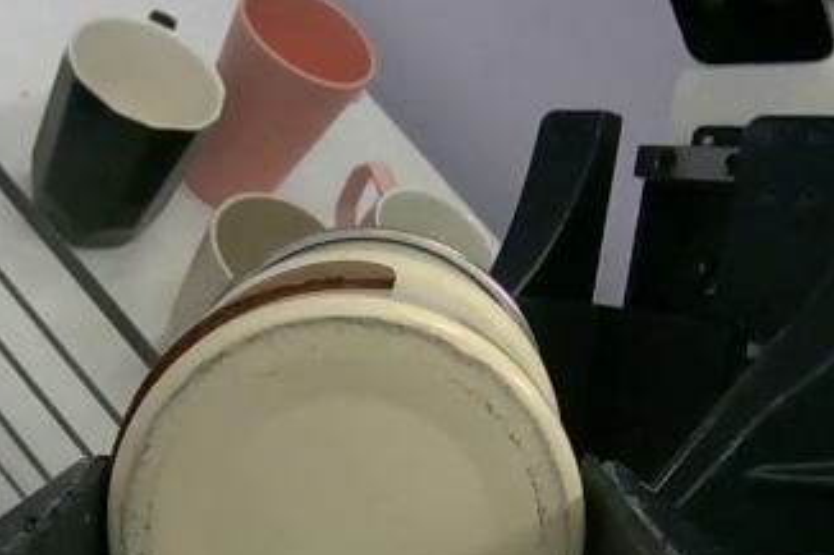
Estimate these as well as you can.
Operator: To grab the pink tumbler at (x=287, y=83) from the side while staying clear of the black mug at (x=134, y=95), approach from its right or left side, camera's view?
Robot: Right.
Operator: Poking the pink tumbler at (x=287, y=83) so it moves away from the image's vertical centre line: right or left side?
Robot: Right.
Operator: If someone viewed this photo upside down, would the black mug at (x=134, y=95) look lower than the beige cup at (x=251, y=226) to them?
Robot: Yes.
